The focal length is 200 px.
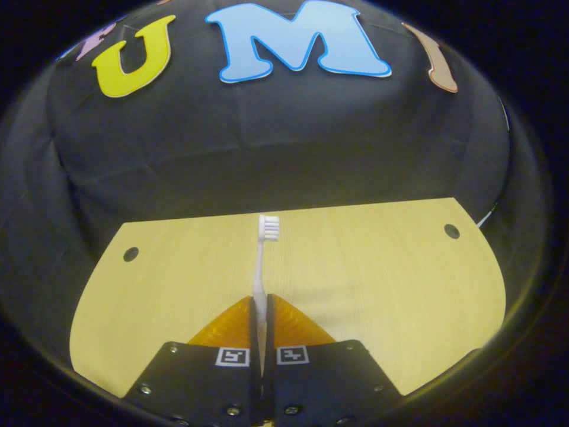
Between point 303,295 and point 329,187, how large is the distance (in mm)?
299

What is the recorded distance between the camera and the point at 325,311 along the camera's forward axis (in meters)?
0.288

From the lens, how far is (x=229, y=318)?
0.099 metres

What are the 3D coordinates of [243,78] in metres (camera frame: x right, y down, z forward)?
(-0.070, -0.308, 0.283)

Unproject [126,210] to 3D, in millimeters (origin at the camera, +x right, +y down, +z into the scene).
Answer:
(-564, -16, 511)

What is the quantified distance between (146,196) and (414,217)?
0.794 meters

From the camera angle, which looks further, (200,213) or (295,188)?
(200,213)

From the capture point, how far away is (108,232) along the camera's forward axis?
585mm

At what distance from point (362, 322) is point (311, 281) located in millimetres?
136

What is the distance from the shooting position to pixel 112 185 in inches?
17.09

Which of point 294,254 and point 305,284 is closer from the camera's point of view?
point 305,284

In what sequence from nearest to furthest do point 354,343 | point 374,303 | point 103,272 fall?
point 354,343, point 374,303, point 103,272

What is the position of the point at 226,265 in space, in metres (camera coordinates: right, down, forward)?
(-0.122, 0.127, 0.381)

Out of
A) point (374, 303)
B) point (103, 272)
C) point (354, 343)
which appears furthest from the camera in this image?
point (103, 272)

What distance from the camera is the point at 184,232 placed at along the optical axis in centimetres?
47.1

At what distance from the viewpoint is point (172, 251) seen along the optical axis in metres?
0.415

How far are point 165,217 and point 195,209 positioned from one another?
0.133 metres

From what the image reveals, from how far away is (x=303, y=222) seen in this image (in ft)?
1.566

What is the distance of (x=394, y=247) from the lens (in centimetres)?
37.8

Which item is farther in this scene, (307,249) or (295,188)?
(295,188)

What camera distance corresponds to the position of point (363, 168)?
43.4 centimetres

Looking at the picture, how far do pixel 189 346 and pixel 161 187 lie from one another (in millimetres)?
528

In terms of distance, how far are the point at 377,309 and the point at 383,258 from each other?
0.127 metres
